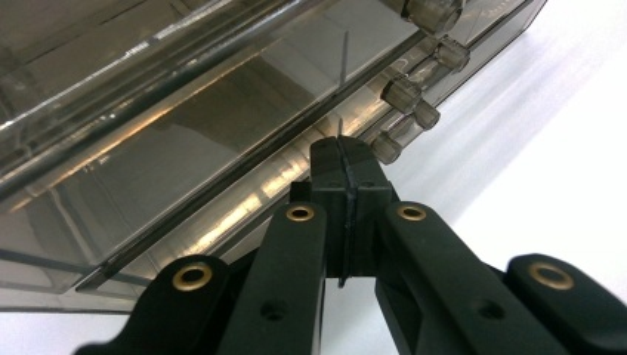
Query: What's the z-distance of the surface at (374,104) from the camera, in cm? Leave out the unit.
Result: 11.1
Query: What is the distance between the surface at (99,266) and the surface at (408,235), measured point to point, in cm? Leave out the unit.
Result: 6.6
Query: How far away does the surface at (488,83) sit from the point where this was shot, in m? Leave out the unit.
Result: 0.176
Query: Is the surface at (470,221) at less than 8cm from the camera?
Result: No
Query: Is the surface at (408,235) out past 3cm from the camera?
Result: Yes
